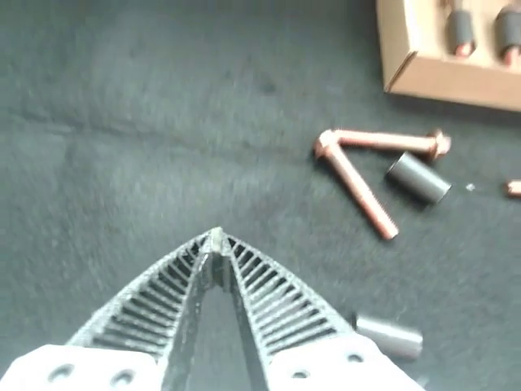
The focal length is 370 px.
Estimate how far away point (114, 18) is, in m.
0.250
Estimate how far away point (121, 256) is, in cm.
19.0
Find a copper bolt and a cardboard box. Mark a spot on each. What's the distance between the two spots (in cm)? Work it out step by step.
Copper bolt: at (326, 147), depth: about 21.9 cm
Cardboard box: at (420, 68), depth: about 23.2 cm
Offset in the image plane: about 7.9 cm
Depth offset = 23.2 - 21.9 = 1.3 cm
Straight-line distance = sqrt(offset in the image plane^2 + depth offset^2) = sqrt(7.9^2 + 1.3^2) = 8.0 cm
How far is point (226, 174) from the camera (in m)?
0.217
